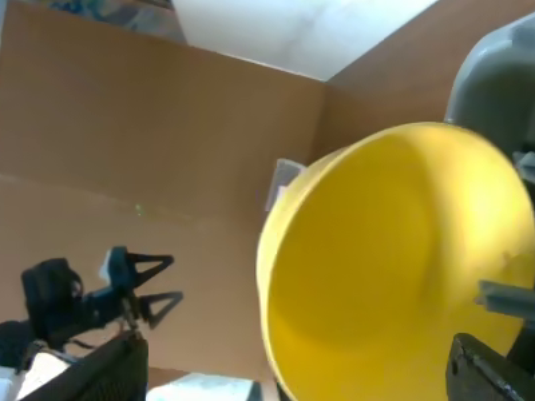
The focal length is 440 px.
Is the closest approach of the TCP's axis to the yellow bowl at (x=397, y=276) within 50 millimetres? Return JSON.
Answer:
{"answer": false}
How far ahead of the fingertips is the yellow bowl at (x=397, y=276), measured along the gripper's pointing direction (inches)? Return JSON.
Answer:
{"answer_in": 3.8}
